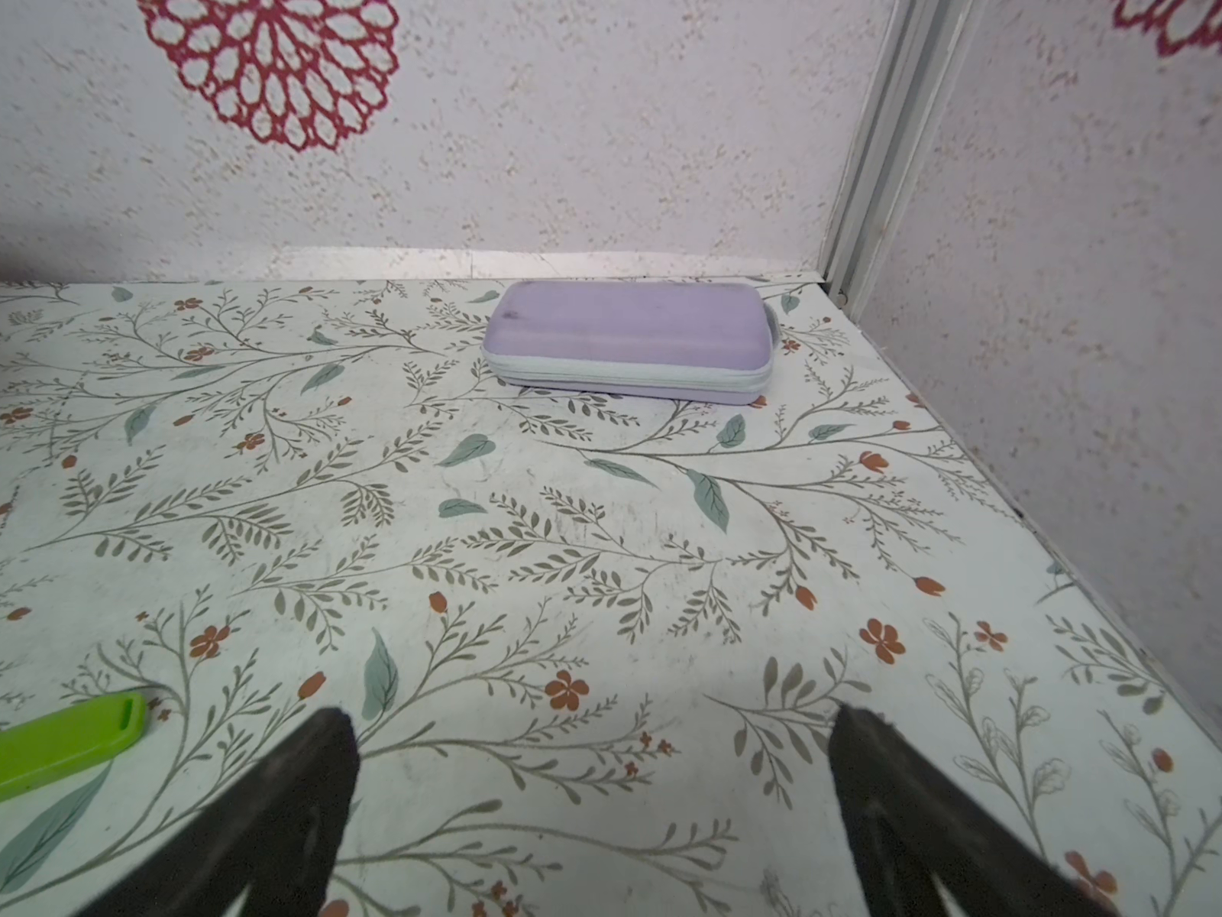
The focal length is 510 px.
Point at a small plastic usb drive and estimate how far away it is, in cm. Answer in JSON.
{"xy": [78, 737], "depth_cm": 16.8}
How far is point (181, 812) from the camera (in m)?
0.16
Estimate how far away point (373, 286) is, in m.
0.42
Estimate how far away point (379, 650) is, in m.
0.20
